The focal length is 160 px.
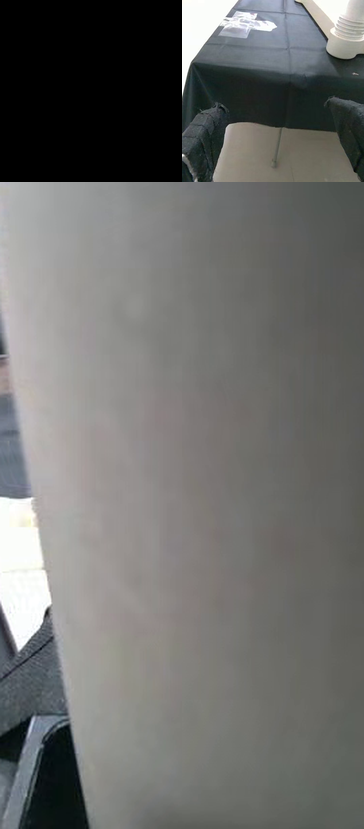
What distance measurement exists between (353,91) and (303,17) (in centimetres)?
25.0

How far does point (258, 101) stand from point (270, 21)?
0.675ft

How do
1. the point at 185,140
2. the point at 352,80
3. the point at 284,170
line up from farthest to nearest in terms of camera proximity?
1. the point at 284,170
2. the point at 352,80
3. the point at 185,140

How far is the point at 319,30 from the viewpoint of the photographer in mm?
355

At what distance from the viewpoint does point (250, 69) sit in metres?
0.240

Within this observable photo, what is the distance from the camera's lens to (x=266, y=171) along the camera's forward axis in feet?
2.679

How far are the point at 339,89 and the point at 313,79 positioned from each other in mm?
43

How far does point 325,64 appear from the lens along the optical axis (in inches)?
10.04

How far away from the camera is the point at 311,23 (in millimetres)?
386

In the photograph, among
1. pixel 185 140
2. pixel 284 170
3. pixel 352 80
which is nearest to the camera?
pixel 185 140

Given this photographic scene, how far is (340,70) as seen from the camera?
248mm

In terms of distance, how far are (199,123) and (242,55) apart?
0.641 ft

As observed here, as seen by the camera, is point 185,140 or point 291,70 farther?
point 291,70

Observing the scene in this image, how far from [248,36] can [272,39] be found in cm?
4.6

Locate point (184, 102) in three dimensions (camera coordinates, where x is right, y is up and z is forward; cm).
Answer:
(-13.6, -1.8, 24.8)

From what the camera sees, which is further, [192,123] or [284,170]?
[284,170]

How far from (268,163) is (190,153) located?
86.1cm

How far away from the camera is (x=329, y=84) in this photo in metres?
0.243

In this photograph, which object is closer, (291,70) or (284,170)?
(291,70)

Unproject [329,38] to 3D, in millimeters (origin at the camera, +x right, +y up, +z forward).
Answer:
(91, 84, 267)

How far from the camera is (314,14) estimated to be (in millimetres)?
398

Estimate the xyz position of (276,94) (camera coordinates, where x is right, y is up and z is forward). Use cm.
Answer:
(0.5, -0.6, 25.3)

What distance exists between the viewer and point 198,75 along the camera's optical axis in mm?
240
